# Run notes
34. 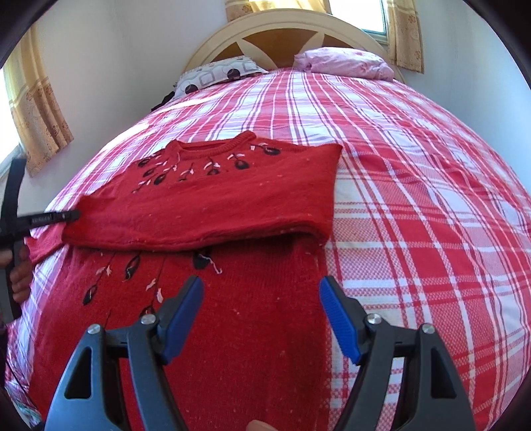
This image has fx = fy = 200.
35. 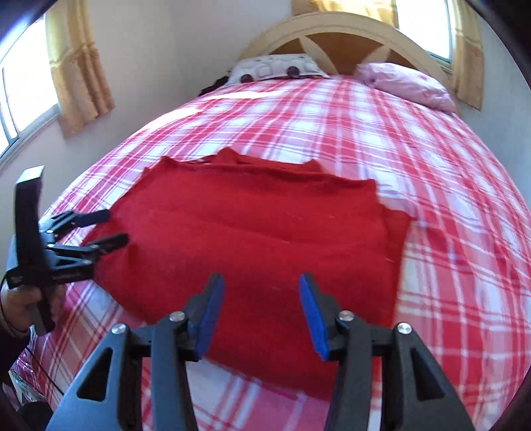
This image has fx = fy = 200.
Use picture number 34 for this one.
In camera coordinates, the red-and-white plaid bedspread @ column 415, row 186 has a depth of 0.19 metres.
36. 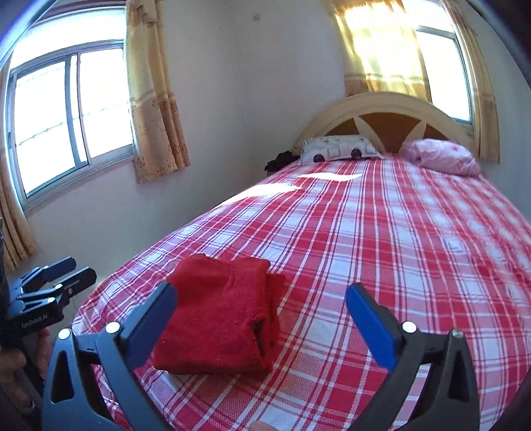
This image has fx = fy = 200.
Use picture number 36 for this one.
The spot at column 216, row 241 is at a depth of 0.57 metres.
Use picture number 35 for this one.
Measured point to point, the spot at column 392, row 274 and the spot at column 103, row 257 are 0.32 metres apart.
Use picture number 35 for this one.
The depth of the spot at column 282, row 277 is 0.16 metres.
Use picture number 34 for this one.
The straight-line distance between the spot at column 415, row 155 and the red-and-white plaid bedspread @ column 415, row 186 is 0.10 metres.
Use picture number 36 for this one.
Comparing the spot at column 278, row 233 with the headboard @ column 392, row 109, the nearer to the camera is the spot at column 278, row 233.
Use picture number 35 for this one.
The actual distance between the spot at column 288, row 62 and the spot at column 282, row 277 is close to 1.24 metres.
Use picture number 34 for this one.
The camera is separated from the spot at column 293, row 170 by 0.21 metres.
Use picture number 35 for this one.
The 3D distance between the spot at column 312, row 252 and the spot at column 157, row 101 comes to 1.86 metres.
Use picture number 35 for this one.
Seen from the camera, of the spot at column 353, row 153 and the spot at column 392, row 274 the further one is the spot at column 353, row 153.
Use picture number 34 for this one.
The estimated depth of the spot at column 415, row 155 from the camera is 0.24 metres.
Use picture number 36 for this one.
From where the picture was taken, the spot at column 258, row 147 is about 2.12 metres away.
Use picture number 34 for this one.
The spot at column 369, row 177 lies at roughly 0.22 metres from the camera.
